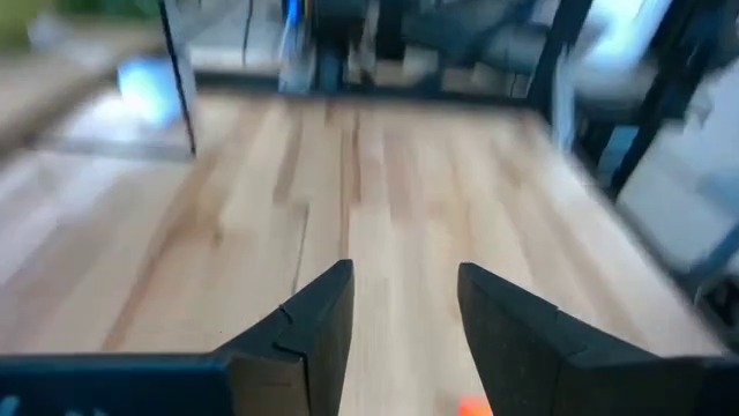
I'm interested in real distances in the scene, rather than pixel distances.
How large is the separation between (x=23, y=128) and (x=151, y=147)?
0.26 m

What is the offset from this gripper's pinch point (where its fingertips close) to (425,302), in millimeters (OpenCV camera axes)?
(36, 60, 215)

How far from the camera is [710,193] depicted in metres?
0.62

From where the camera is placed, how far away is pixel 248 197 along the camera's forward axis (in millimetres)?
413

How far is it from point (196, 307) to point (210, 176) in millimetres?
189

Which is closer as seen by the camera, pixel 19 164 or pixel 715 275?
pixel 715 275

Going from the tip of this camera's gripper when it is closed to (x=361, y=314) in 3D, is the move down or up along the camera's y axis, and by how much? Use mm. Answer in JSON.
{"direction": "down", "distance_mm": 66}

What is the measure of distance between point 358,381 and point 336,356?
203 mm

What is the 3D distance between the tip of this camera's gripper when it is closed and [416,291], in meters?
0.23

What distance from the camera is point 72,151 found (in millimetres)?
445

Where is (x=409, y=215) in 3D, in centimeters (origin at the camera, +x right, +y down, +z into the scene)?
(4.0, 0.4, 41.5)

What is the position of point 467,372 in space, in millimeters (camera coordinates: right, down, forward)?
(70, 120, 277)

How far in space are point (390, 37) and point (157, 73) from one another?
0.54 meters

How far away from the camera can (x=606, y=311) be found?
336mm

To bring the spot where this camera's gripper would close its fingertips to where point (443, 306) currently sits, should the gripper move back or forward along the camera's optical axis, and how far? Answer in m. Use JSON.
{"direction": "forward", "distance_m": 0.213}

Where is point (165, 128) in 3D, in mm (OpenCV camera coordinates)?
(-283, -113, 507)

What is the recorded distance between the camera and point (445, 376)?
273mm

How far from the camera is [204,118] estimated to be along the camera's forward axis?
0.54 m

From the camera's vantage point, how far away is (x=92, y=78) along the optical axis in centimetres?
27.6

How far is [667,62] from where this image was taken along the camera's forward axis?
2.102 ft

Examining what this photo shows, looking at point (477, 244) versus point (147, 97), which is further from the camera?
point (147, 97)

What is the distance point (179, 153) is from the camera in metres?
0.47

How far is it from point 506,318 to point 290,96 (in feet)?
2.02

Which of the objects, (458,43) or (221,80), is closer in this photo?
(221,80)

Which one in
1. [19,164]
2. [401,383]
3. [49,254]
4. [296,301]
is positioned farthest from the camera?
[19,164]

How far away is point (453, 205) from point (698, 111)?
21.57 inches

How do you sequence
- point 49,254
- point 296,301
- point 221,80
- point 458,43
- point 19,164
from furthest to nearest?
point 458,43
point 221,80
point 19,164
point 49,254
point 296,301
